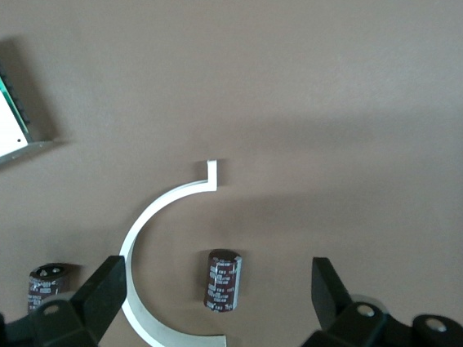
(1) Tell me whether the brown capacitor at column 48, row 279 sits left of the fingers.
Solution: yes
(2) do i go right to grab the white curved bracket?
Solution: no
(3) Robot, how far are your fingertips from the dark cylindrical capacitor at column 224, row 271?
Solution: ~114 millimetres
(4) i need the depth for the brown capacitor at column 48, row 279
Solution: ~257 millimetres
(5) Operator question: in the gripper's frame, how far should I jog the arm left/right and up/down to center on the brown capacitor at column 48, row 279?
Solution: 146 millimetres left / 48 millimetres down
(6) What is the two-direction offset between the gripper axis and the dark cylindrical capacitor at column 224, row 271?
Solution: 2 millimetres left / 47 millimetres down
